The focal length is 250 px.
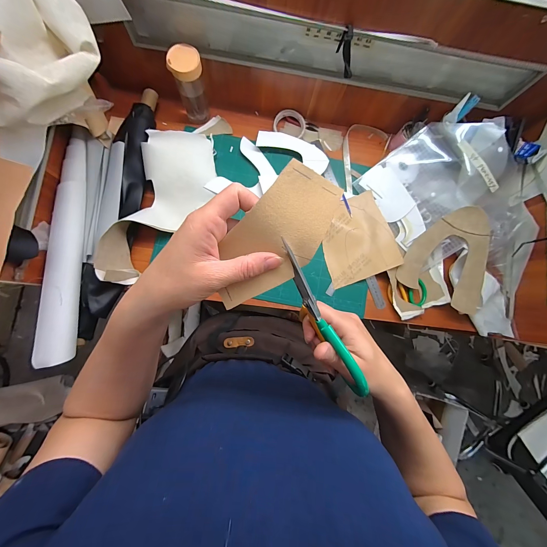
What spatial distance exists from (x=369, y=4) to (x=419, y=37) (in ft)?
0.404

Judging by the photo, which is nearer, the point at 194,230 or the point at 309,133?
the point at 194,230

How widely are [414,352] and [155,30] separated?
164.9 centimetres

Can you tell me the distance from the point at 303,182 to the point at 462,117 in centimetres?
71.3

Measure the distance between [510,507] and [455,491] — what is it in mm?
1740

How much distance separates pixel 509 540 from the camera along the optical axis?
134.4cm

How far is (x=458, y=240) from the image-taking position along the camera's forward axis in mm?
690

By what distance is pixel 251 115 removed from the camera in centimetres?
76.0

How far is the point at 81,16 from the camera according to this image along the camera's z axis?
420 millimetres

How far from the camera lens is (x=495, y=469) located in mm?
1346

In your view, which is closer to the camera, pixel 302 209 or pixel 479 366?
pixel 302 209

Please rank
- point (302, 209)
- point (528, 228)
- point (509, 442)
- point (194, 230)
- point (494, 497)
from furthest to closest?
point (494, 497) > point (509, 442) > point (528, 228) > point (302, 209) > point (194, 230)

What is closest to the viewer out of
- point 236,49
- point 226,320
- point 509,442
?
point 226,320

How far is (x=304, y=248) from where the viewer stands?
0.729 ft

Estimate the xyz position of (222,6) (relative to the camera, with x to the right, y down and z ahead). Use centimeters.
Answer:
(-10.3, -54.0, 51.4)

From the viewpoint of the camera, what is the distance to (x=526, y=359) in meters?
1.430

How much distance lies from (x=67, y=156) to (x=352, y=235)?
72.3cm

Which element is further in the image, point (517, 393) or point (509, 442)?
point (517, 393)

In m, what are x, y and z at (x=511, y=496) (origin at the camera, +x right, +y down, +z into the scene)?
(1.242, 1.160, 1.327)

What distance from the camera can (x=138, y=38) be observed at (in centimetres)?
60.1

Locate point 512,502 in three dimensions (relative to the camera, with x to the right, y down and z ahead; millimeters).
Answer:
(1250, 1199, 1331)

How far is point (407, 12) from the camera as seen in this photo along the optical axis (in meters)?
0.486

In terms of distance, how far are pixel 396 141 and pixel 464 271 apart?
1.360 feet
